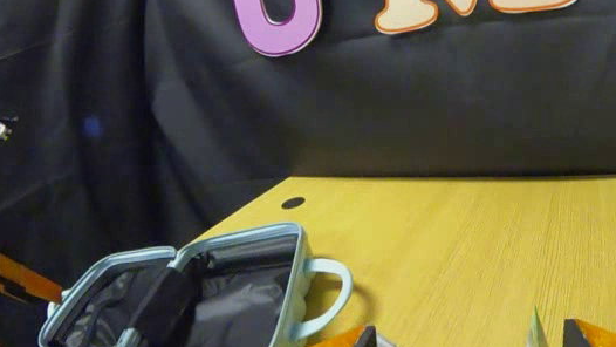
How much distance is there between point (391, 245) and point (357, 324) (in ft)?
0.60

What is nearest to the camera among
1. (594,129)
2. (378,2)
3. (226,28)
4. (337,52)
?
(594,129)

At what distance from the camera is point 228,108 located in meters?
1.02

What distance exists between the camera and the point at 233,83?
0.97 meters

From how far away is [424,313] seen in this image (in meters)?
0.42

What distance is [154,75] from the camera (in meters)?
1.18

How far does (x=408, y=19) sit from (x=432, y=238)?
0.46 meters

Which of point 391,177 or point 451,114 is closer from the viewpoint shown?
point 451,114

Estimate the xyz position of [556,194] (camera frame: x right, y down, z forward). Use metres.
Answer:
(0.428, 0.044, 0.548)

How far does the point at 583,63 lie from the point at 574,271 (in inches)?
15.91

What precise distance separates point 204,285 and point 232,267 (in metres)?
0.06

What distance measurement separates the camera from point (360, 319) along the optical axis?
17.82 inches

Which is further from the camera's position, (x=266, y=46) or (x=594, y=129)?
(x=266, y=46)

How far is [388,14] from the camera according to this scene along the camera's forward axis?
2.177ft

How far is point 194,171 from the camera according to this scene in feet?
3.99

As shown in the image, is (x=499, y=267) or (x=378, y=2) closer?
(x=499, y=267)

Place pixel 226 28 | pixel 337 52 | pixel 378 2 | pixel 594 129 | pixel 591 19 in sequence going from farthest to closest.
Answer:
pixel 226 28 → pixel 337 52 → pixel 378 2 → pixel 594 129 → pixel 591 19

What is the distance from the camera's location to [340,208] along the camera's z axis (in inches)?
30.35

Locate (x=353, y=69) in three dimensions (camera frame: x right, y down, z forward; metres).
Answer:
(0.084, -0.243, 0.757)

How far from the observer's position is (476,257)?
48.3cm

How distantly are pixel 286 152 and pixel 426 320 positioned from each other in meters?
0.65

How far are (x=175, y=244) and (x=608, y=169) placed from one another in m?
1.36

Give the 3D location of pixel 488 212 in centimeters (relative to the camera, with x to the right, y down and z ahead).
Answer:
(30.1, 7.8, 57.6)
